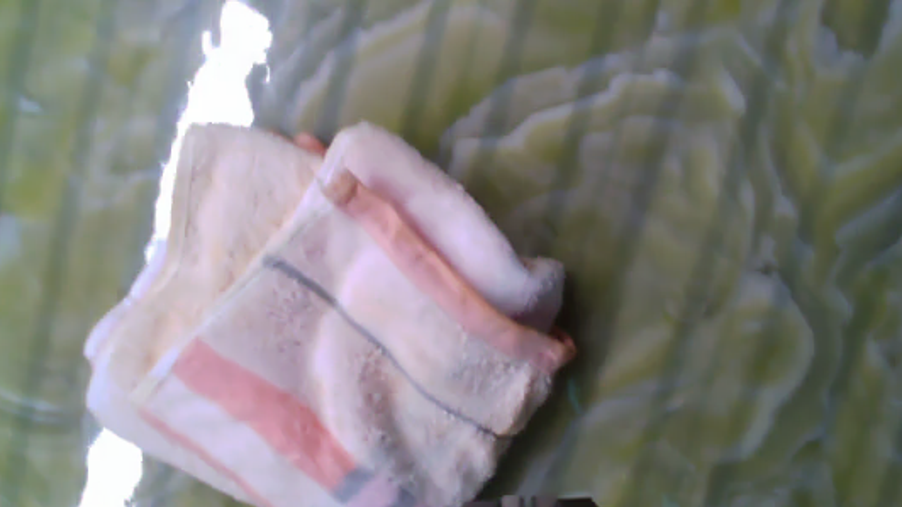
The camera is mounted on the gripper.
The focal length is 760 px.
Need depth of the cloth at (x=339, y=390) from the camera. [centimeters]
34.8
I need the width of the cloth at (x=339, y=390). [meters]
0.177
